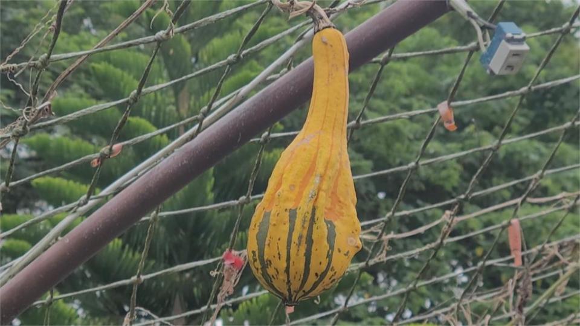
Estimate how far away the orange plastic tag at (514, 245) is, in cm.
255.2
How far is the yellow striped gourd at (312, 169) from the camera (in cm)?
173.9
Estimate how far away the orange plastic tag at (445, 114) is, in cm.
214.2
